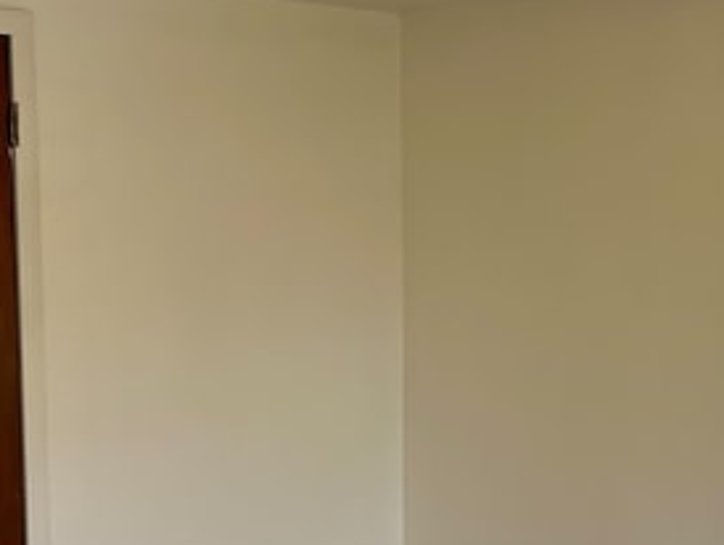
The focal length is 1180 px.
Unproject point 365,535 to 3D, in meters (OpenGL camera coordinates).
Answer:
(0.02, -0.97, -4.40)

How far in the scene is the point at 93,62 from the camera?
3596mm

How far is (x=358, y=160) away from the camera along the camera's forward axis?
4.26 m

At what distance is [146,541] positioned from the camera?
3.79 meters

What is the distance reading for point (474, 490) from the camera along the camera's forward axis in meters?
4.22

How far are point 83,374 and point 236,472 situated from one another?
656mm

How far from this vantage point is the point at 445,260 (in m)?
4.26

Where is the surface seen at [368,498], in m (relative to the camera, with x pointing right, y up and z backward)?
(0.03, -0.83, -4.39)

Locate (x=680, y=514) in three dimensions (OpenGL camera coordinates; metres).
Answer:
(0.98, -0.75, -3.53)

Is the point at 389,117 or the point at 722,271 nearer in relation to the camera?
the point at 722,271

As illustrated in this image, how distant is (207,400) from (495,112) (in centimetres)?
135

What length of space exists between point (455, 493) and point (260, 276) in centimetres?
107

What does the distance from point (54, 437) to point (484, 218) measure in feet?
5.08

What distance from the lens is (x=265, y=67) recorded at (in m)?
3.98

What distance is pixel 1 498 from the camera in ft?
11.5

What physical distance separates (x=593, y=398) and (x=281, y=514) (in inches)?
45.6

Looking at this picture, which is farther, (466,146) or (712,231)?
(466,146)

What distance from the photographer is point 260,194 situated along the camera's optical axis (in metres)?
4.01

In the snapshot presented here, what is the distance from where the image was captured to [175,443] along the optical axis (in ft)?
12.6

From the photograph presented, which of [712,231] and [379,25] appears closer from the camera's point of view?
[712,231]

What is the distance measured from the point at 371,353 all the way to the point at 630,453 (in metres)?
1.11
